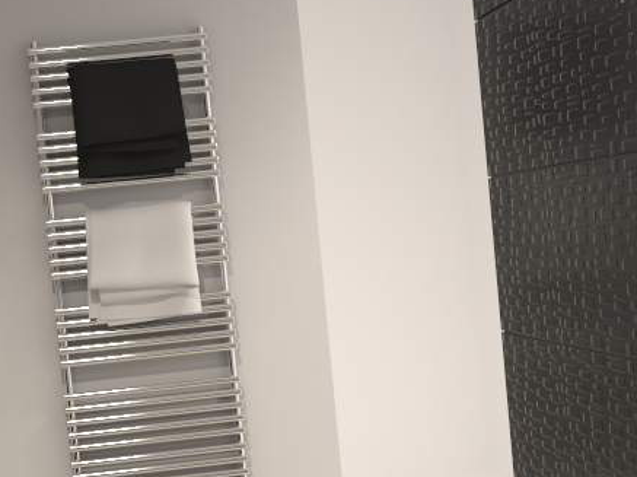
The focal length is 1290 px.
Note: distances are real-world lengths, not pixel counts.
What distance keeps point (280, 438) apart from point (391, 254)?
3.20m

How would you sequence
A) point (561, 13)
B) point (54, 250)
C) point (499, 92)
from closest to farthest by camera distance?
point (561, 13) < point (499, 92) < point (54, 250)

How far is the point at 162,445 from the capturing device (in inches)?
136

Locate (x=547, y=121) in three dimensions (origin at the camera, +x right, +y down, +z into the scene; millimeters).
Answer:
(353, -180, 2074)

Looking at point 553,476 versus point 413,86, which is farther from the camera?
point 413,86

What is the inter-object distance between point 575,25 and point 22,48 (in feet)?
6.12

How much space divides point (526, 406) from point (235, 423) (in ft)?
4.35

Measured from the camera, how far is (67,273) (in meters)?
3.36

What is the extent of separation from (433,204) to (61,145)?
3.54 metres

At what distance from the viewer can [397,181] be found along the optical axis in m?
6.65

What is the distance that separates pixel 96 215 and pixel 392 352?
11.4 feet

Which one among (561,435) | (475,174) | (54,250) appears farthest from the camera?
(475,174)

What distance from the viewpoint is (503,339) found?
93.9 inches

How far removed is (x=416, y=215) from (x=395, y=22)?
3.19ft

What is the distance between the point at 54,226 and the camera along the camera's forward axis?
3.36 metres

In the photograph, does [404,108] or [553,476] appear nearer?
[553,476]

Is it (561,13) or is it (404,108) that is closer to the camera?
(561,13)

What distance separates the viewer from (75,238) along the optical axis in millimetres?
3410

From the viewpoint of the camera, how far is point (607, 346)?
1.92 meters

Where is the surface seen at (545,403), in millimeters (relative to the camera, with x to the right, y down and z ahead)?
(377, 276, 2195)

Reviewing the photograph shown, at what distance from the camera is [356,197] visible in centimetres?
661

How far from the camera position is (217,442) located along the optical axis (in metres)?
3.47

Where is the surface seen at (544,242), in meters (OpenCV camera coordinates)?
(0.36, 0.01, 2.13)
